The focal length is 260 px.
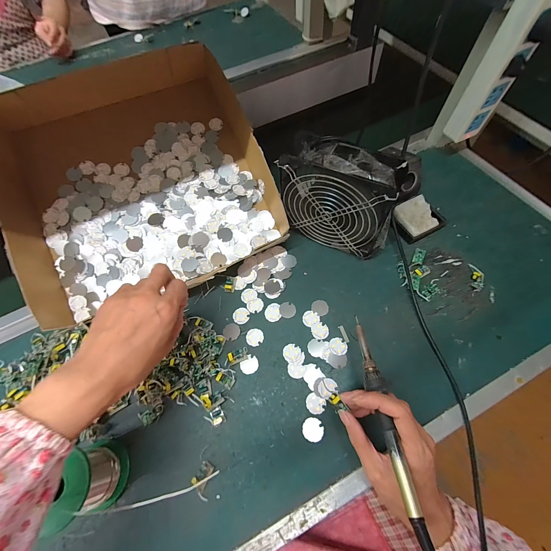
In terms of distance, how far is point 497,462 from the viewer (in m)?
0.908

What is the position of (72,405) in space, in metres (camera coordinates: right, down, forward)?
(-0.146, 0.093, 0.188)

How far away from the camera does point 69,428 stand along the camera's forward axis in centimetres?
18.3

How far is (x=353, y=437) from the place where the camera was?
274mm

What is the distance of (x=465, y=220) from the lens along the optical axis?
0.427m

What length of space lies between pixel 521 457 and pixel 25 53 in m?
2.089

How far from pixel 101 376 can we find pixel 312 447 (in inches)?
9.54

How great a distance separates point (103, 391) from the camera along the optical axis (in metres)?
0.203

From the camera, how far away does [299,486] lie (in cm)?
29.4

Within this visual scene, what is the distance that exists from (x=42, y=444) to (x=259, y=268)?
0.303m

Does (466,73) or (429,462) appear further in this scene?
(466,73)

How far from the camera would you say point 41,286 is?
14.49 inches

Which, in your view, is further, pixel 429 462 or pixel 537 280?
pixel 537 280

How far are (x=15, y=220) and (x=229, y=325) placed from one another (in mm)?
342

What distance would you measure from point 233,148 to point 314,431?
1.484 feet

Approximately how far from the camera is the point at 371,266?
410 mm

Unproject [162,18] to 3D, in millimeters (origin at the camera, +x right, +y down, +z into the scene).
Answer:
(-349, -797, 810)

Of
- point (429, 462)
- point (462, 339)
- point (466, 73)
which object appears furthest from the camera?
point (466, 73)

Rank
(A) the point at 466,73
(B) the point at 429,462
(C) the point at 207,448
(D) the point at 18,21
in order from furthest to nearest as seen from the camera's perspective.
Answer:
(D) the point at 18,21
(A) the point at 466,73
(C) the point at 207,448
(B) the point at 429,462

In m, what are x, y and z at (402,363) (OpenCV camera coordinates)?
(0.168, 0.116, 0.345)

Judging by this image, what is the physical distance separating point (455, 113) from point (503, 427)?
1083 millimetres

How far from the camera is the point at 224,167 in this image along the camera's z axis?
0.454 meters

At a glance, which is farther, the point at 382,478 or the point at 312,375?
the point at 312,375
